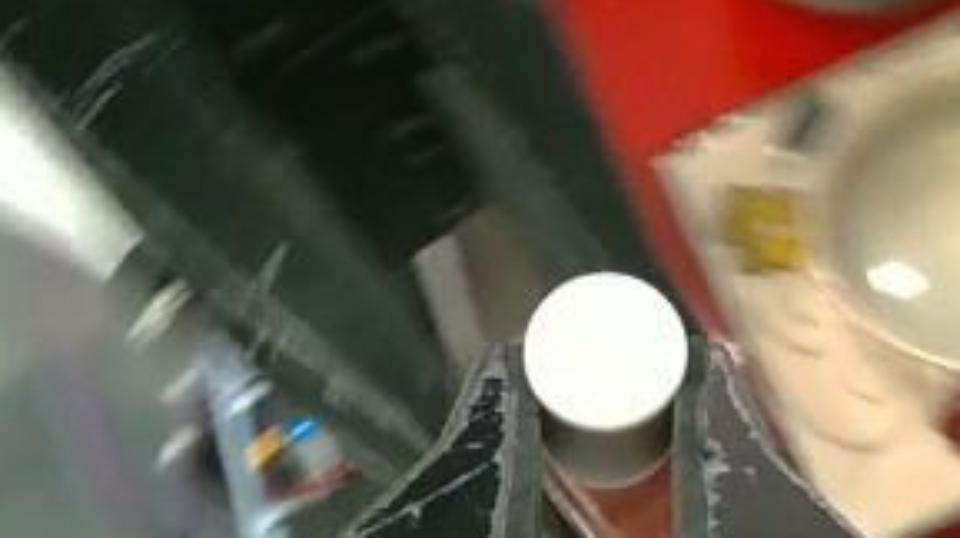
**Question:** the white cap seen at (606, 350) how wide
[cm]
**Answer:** Roughly 1.6 cm

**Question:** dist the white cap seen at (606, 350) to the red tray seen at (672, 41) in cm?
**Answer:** Roughly 55.9 cm

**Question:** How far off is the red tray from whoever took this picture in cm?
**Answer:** Roughly 67.7 cm

